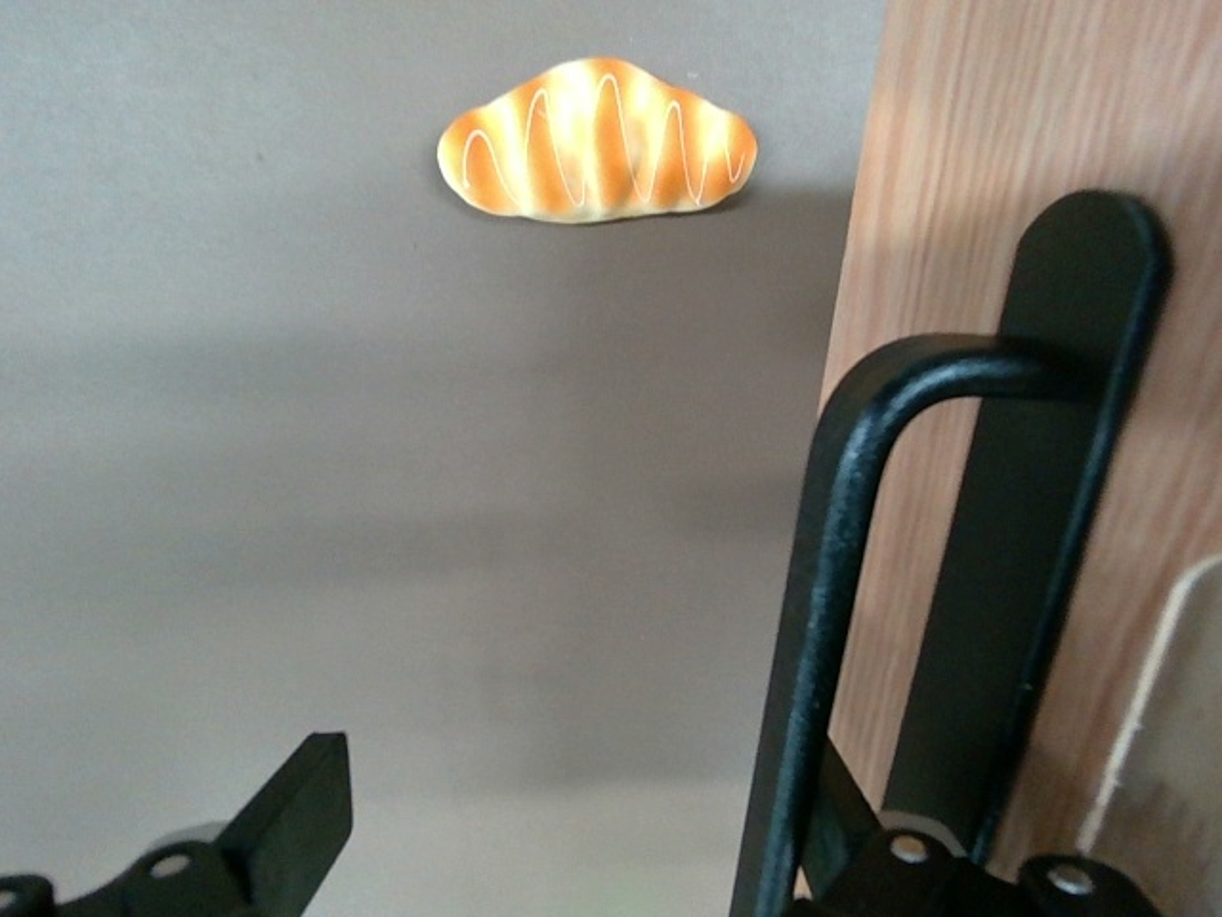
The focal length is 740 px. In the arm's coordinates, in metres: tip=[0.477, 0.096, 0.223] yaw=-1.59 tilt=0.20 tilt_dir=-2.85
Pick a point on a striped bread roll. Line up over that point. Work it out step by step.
Striped bread roll: pixel (594, 140)
Where the gripper would land: (561, 419)
Offset right in the image ≈ 0.018 m
Offset up in the image ≈ 0.125 m
Image right, in the arm's axes = (cos(yaw), sin(yaw)) = (cos(-1.59), sin(-1.59)) = (-0.019, -1.000)
Image up, in the arm's axes = (-sin(yaw), cos(yaw)) = (1.000, -0.019)
Move = offset right × image right + offset up × image up = 0.018 × (-0.019, -1.000) + 0.125 × (1.000, -0.019) = (0.125, -0.020) m
New position = tip + move = (0.477, 0.096) + (0.125, -0.020) = (0.602, 0.076) m
Distance to move = √(0.125² + (-0.020)²) = 0.127 m
Lined up already (within 0.02 m)? 0.127 ≥ 0.02, so no
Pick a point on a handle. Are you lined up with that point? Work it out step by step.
Handle: pixel (841, 574)
Where the gripper would land: (561, 419)
Offset right in the image ≈ 0.042 m
Offset up in the image ≈ 0.054 m, ignoring height (the point only appears below the landing spot because of the viewpoint)
Image right, in the arm's axes = (cos(yaw), sin(yaw)) = (cos(-1.59), sin(-1.59)) = (-0.019, -1.000)
Image up, in the arm's axes = (-sin(yaw), cos(yaw)) = (1.000, -0.019)
Move = offset right × image right + offset up × image up = 0.042 × (-0.019, -1.000) + 0.054 × (1.000, -0.019) = (0.053, -0.043) m
New position = tip + move = (0.477, 0.096) + (0.053, -0.043) = (0.530, 0.053) m
Distance to move = √(0.053² + (-0.043)²) = 0.068 m
Lined up (within 0.02 m)? 0.068 ≥ 0.02, so no
